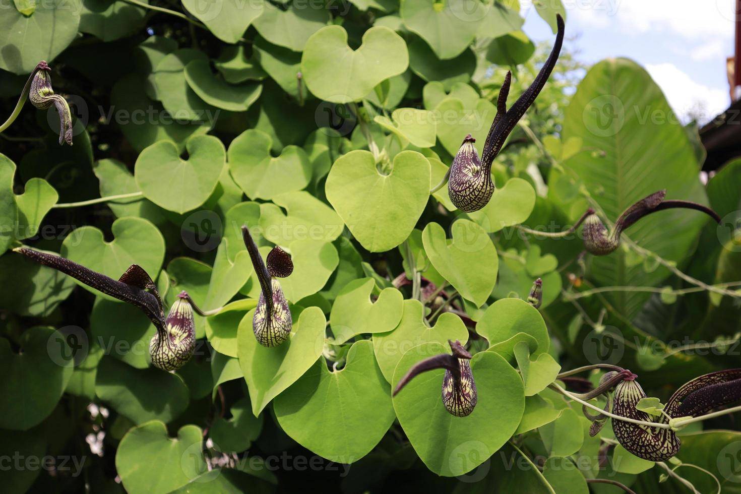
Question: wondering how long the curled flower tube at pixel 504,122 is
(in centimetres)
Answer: about 14.0 cm

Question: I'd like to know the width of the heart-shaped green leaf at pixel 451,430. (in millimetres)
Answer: about 86 mm

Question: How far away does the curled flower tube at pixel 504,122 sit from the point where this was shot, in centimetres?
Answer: about 40.9 cm

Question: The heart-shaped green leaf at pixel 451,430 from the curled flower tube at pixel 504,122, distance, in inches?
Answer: about 8.1 in

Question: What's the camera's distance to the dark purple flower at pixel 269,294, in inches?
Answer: about 16.1 in

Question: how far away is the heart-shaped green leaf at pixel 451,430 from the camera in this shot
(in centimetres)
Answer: about 42.7 cm

